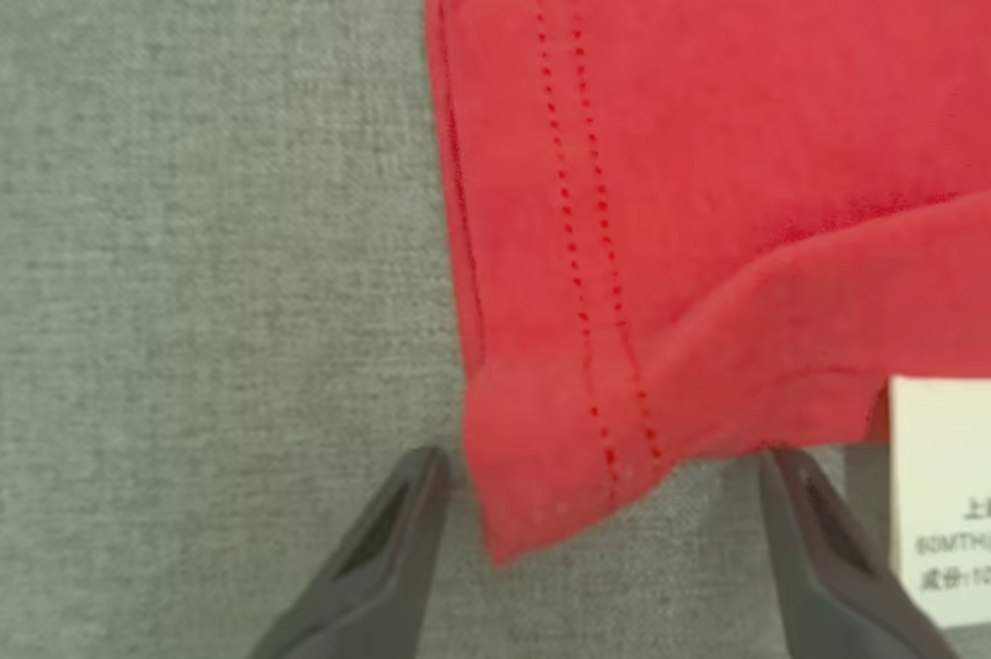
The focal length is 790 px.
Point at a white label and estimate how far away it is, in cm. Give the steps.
Position in the image: (982, 428)
Edges: (985, 380), (985, 622)
Size in pixels = 622 - 380 = 242 px
Actual size: about 3.1 cm
Distance = focal length * actual size / size in pixels = 790 * 3.1 / 242 = 10.1 cm
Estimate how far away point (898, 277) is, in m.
0.098
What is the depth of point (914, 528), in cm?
9.6
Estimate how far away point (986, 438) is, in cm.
9.7
